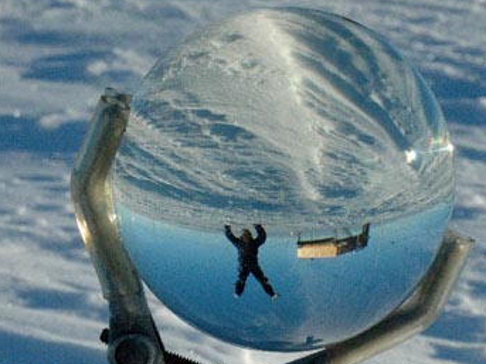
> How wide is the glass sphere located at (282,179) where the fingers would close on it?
100 millimeters
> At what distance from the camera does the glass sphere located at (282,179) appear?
476 millimeters
